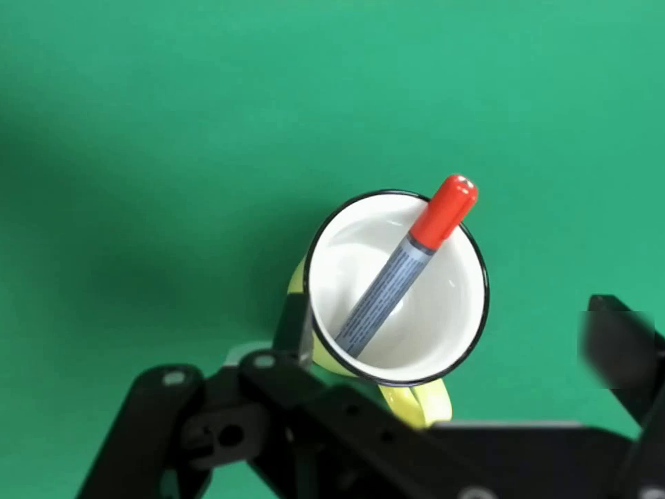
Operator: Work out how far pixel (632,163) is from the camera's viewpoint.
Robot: 0.414 m.
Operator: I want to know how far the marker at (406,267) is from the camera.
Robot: 0.254 m.
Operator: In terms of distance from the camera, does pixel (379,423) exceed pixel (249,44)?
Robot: No.
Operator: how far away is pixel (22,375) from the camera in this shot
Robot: 0.269 m.
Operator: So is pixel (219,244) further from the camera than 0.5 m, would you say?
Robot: No.
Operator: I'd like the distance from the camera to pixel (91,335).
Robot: 0.280 m.
